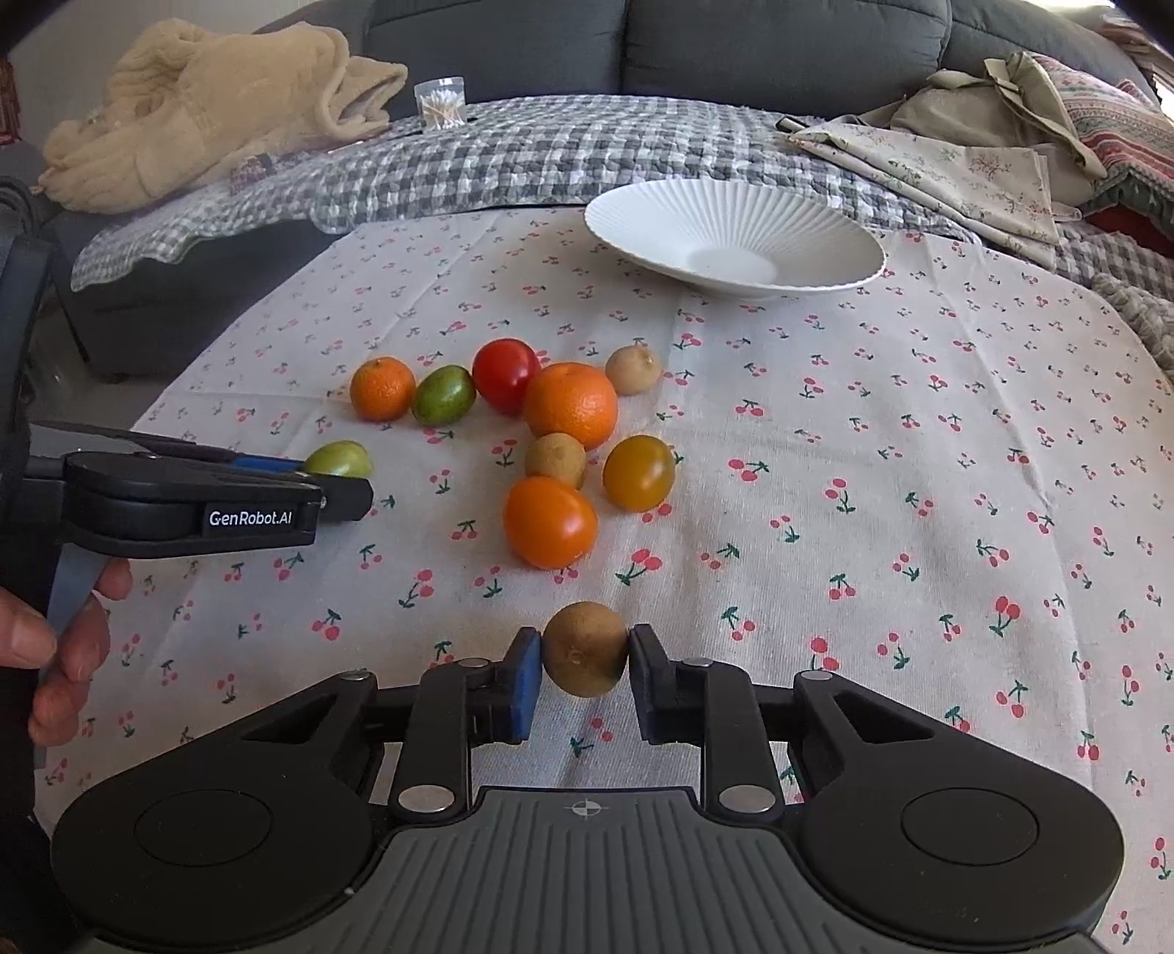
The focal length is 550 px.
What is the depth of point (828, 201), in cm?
41.9
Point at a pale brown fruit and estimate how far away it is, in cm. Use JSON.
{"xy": [585, 637], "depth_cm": 13.4}
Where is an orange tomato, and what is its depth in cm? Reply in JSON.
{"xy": [552, 525], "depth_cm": 20.2}
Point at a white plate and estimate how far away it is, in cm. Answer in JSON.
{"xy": [739, 240], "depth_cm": 39.2}
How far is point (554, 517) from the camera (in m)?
0.202
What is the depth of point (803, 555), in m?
0.205
